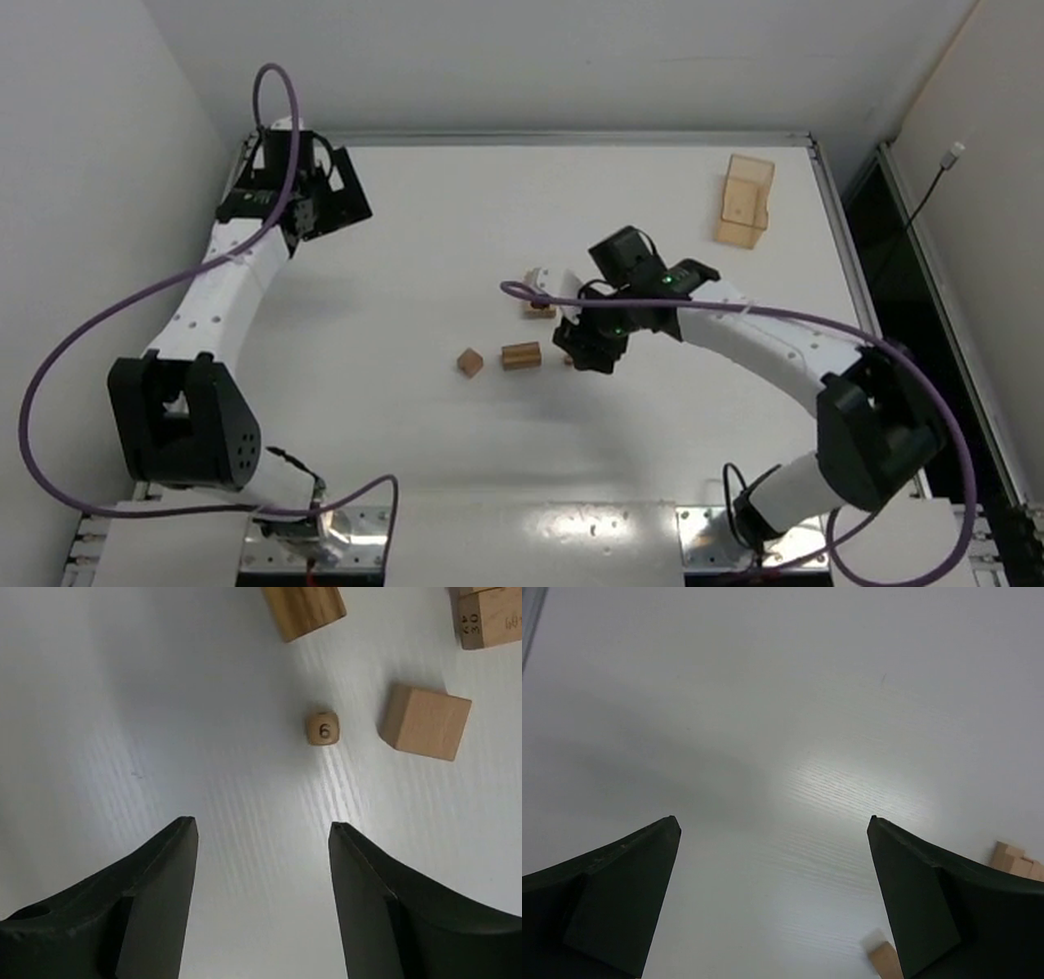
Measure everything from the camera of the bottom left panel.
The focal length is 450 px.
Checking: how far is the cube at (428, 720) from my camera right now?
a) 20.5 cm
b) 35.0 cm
a) 20.5 cm
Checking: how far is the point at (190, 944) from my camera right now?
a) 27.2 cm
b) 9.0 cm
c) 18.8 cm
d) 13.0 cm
a) 27.2 cm
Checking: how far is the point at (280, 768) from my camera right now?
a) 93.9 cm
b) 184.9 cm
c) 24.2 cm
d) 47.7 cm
c) 24.2 cm
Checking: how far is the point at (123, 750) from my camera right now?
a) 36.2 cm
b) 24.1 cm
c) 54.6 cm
b) 24.1 cm
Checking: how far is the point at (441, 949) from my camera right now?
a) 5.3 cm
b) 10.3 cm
a) 5.3 cm
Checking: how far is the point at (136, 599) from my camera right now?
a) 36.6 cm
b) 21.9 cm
b) 21.9 cm
